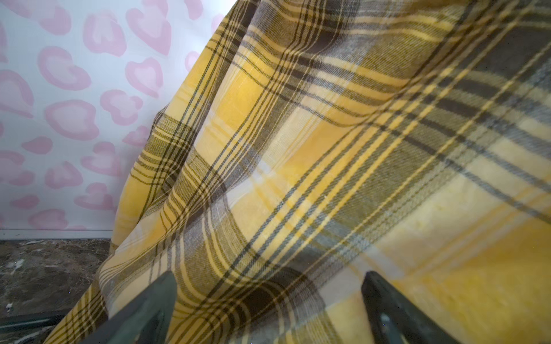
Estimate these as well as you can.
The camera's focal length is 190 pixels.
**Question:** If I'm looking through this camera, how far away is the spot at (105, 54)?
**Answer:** 12.0 inches

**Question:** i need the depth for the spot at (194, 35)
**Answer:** 13.8 inches

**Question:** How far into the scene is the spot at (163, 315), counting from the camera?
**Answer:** 3.3 inches

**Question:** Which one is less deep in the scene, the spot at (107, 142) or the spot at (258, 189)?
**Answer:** The spot at (258, 189)

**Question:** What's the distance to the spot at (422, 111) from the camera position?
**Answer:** 3.8 inches

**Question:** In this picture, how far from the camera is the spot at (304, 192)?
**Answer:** 4.7 inches

